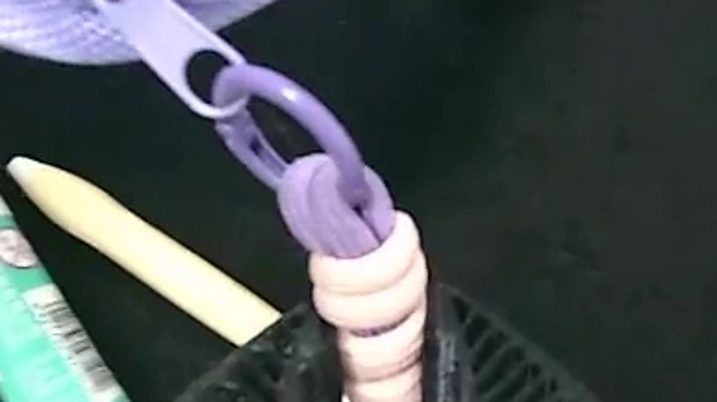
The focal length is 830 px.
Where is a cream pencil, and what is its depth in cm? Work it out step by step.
Location: (141, 252)
Edge pixels: (124, 269), (153, 226)
Apparent size = sqrt((153 - 124)**2 + (269 - 226)**2) = 52 px
Physical size ~ 1.1 cm
Distance from the camera = focal length * physical size / apparent size = 830 * 1.1 / 52 = 17.6 cm
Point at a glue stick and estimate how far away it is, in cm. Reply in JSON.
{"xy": [2, 297], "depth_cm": 16.9}
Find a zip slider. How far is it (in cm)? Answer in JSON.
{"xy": [156, 41], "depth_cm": 13.7}
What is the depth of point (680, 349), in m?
0.220
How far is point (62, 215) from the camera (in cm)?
18.4
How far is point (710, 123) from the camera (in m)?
0.233
